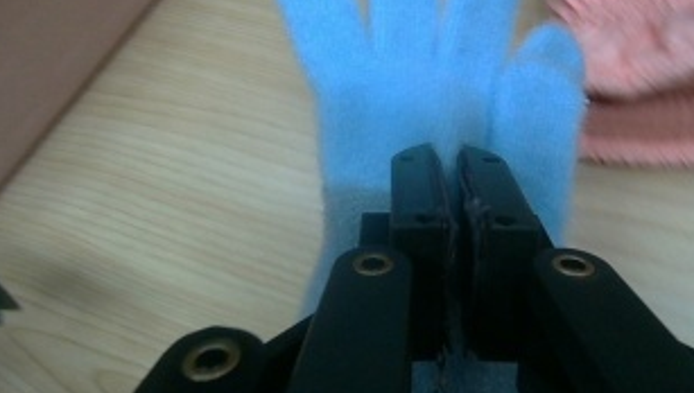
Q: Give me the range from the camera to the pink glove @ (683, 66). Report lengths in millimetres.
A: 154
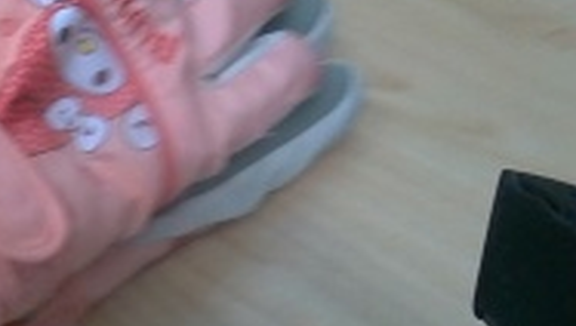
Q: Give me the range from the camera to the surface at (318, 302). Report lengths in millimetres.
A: 221
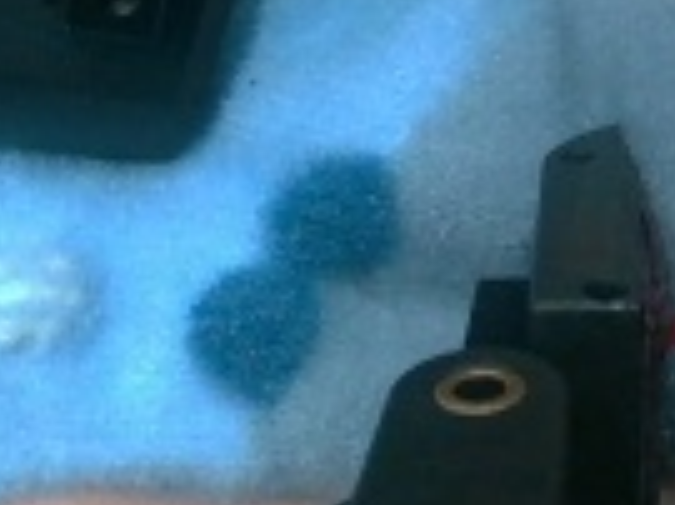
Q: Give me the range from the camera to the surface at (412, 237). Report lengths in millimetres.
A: 110
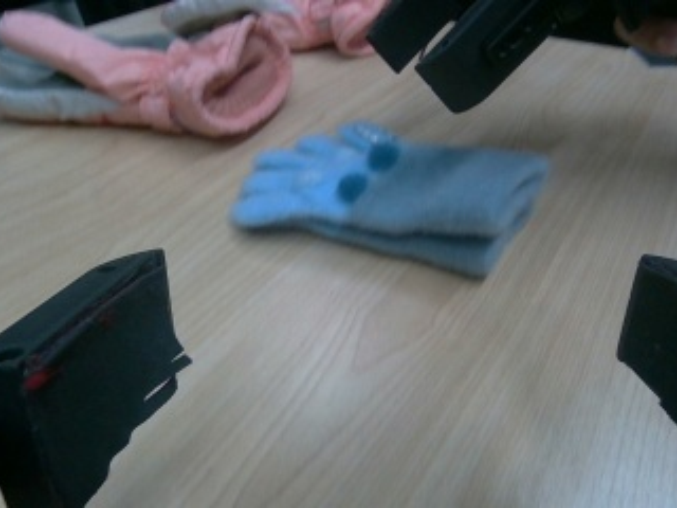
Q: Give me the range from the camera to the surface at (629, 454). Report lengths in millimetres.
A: 130
